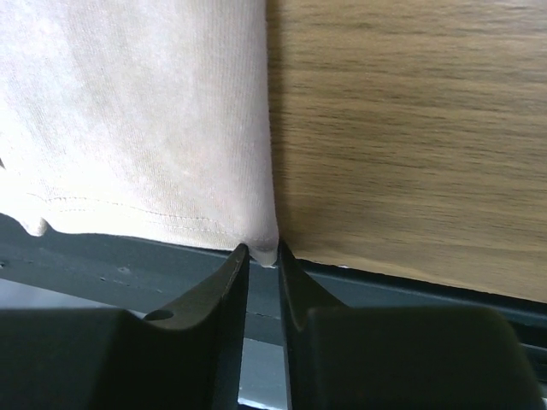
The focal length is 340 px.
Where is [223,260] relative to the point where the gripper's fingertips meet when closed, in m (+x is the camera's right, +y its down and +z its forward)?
(-0.021, 0.007, 0.022)

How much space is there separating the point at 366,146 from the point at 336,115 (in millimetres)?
13

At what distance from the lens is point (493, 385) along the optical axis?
0.029 meters

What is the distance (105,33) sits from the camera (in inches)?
3.18

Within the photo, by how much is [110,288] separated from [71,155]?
0.546 feet

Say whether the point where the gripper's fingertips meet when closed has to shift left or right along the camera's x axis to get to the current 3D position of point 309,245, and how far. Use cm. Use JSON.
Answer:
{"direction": "right", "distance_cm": 2.0}

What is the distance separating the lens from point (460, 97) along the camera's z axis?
76 mm

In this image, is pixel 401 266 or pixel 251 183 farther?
pixel 401 266

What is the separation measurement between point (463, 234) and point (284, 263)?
0.062m

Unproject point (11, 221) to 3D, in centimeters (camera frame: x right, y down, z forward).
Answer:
(-16.2, 0.9, 20.3)

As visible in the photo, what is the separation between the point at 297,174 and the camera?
4.29 inches

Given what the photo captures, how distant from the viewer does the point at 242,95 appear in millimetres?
84

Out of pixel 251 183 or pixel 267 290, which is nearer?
pixel 251 183

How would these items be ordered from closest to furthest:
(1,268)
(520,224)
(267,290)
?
1. (520,224)
2. (267,290)
3. (1,268)

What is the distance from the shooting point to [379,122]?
87 millimetres

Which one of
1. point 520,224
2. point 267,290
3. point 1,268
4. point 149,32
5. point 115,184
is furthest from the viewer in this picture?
point 1,268

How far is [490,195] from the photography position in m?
0.096

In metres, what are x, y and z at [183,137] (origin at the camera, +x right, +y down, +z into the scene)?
(-0.028, -0.021, 0.100)

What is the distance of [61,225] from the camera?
0.151 meters

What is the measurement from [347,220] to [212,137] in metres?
0.057

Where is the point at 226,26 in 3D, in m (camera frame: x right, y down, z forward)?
(-0.011, -0.040, 0.074)

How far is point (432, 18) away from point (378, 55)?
12 millimetres

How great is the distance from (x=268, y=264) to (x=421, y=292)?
71 mm

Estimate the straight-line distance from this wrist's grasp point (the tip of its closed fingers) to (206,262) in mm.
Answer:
44

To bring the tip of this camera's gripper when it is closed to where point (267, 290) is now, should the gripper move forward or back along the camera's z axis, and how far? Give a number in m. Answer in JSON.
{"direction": "forward", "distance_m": 0.037}

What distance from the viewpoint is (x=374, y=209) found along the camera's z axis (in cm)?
11.3
